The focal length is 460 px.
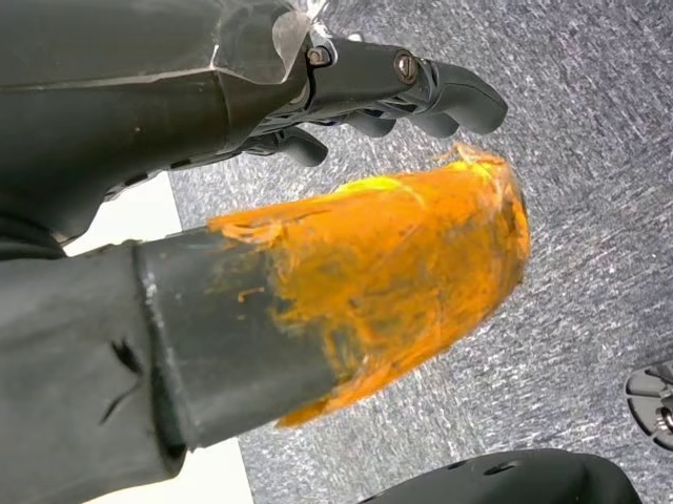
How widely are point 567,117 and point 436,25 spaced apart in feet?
0.926

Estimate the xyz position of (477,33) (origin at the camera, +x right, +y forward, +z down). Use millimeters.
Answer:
(218, 678, -338)

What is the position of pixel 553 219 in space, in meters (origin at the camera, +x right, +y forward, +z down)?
(0.298, 0.598, -0.044)

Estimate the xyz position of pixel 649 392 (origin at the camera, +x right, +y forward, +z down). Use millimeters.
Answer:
(366, 499, 164)

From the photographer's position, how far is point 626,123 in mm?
527

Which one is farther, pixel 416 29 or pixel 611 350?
pixel 416 29

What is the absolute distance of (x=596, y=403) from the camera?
0.556 metres

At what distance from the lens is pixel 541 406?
2.005ft

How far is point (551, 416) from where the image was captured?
600 millimetres

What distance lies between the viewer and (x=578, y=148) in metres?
0.571

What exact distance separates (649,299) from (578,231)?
0.118m

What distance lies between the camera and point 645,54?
1.667 ft

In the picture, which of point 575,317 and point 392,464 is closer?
point 575,317

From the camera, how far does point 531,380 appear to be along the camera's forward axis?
2.038ft

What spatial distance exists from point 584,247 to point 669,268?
0.328ft

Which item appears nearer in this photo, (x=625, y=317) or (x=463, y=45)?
(x=625, y=317)

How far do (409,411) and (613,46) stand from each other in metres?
0.628

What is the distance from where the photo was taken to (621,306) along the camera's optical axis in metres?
0.533

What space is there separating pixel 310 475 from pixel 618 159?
2.811 feet

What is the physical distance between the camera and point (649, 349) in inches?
20.12

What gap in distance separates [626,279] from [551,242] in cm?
10.6
